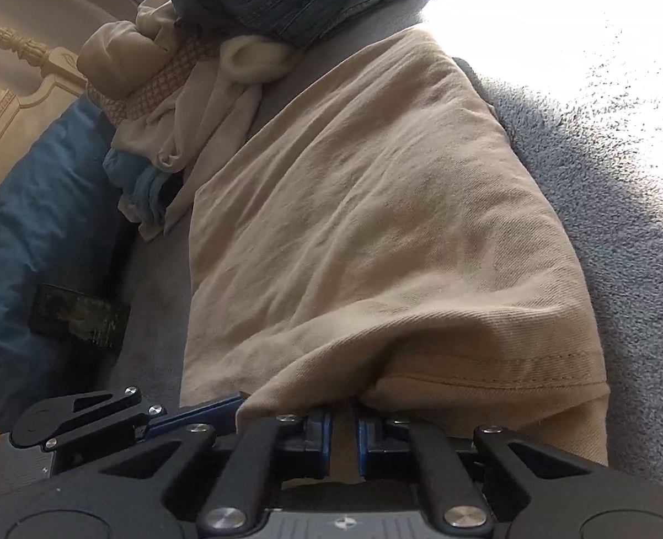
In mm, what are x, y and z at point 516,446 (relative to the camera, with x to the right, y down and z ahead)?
(38, 36, 73)

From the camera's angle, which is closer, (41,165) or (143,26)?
(143,26)

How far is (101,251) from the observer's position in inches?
23.44

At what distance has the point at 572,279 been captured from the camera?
0.379ft

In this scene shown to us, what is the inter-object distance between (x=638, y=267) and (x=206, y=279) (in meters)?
0.26

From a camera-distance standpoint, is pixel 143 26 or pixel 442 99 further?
pixel 143 26

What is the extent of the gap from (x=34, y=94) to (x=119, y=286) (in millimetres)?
1042

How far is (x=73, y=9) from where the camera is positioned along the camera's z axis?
4.004ft

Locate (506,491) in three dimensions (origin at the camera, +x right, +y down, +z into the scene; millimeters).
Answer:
(34, 43, 67)

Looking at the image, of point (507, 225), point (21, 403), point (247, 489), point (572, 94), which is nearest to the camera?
point (247, 489)

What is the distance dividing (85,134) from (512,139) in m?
0.75

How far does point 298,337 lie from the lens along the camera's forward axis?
0.17 m

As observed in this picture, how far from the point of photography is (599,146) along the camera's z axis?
0.14 m

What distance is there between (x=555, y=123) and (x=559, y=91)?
2.2cm

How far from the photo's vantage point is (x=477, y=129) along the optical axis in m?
0.17

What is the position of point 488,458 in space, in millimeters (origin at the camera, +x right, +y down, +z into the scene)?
(33, 40, 76)

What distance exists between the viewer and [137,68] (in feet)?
1.66

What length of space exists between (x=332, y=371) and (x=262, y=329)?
11.0 centimetres

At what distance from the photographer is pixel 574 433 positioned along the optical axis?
0.10m

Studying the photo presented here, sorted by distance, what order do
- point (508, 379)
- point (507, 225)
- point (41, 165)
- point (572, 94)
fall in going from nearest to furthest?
1. point (508, 379)
2. point (507, 225)
3. point (572, 94)
4. point (41, 165)

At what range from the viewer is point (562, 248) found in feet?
0.40

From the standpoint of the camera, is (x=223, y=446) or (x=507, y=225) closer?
(x=223, y=446)

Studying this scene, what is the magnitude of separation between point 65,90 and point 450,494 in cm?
163.1
